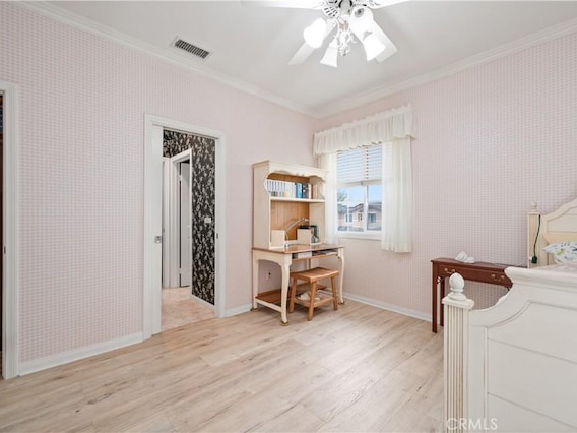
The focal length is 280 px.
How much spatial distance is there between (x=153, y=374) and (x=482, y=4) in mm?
3622

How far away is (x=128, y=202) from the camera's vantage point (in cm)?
248

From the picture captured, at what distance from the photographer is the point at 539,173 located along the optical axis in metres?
2.40

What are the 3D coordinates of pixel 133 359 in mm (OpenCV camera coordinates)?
(-1247, 1148, 2215)

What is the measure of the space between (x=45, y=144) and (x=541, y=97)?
13.3 feet

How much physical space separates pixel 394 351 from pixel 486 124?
90.4 inches

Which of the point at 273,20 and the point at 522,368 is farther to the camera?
the point at 273,20

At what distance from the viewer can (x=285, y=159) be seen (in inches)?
151

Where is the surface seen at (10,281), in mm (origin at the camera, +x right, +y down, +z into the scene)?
(-1956, 453, 1931)

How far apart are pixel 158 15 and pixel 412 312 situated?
3755 mm

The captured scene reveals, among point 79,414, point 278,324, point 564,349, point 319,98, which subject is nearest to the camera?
point 564,349

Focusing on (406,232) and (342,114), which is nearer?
(406,232)

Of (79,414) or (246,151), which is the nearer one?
(79,414)

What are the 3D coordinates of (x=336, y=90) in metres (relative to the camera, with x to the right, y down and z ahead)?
(0.61, -1.59, 3.50)

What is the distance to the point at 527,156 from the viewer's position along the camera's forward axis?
2465mm

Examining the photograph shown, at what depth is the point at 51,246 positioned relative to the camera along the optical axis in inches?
82.3

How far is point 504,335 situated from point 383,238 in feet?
7.73

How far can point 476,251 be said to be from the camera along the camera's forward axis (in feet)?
9.01

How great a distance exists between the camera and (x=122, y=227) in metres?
2.44

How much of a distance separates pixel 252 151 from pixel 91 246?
196 centimetres

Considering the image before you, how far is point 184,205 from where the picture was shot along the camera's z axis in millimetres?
4472

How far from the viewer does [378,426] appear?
4.96ft

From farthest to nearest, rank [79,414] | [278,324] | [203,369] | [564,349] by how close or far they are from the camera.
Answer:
[278,324] > [203,369] > [79,414] > [564,349]
